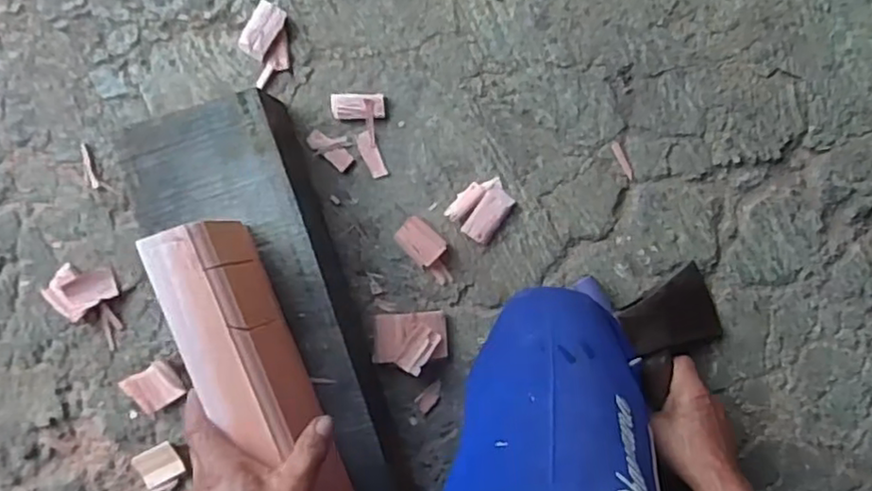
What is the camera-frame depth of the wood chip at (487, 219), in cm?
66.9
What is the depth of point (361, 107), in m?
0.657
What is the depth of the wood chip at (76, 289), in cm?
68.2
